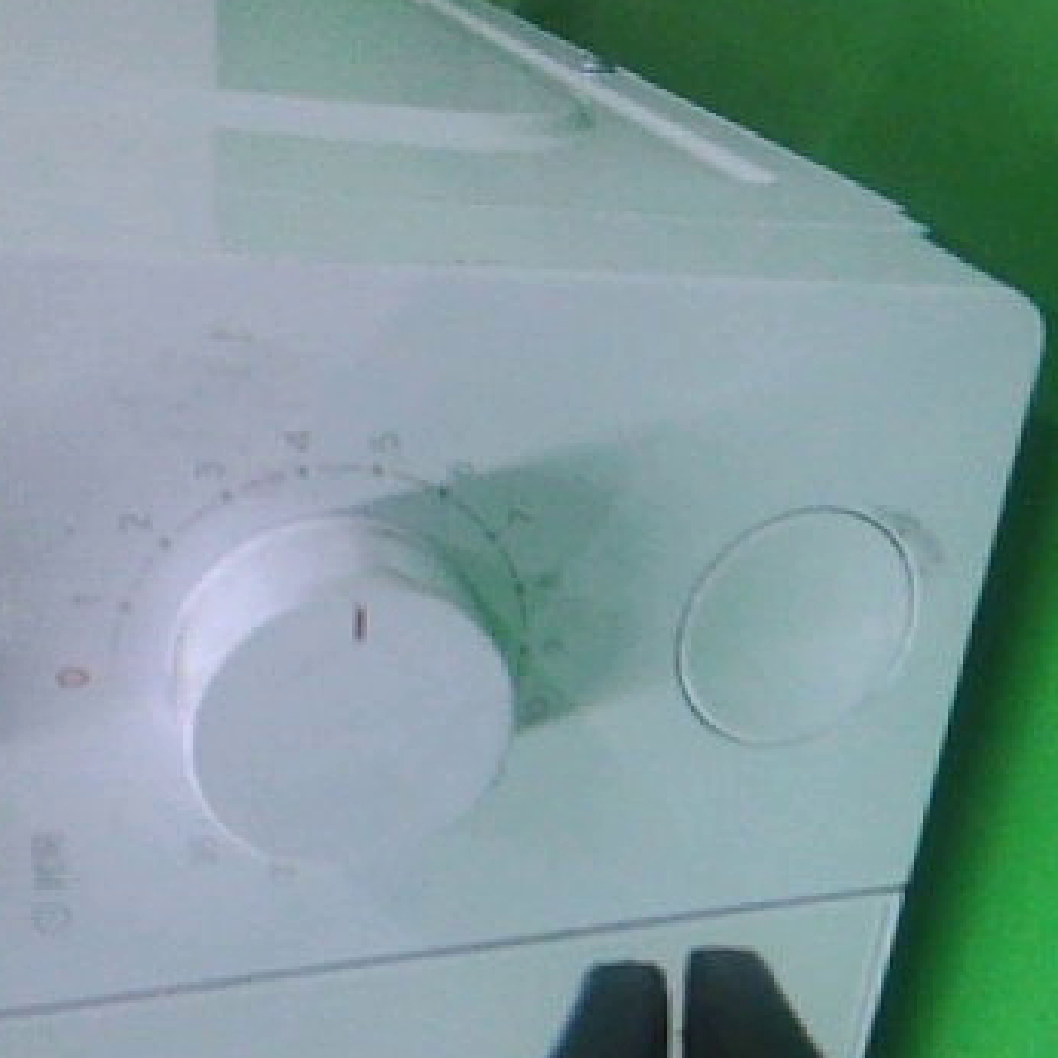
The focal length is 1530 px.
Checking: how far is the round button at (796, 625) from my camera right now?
Approx. 19.3cm.
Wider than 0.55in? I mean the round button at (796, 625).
Yep.
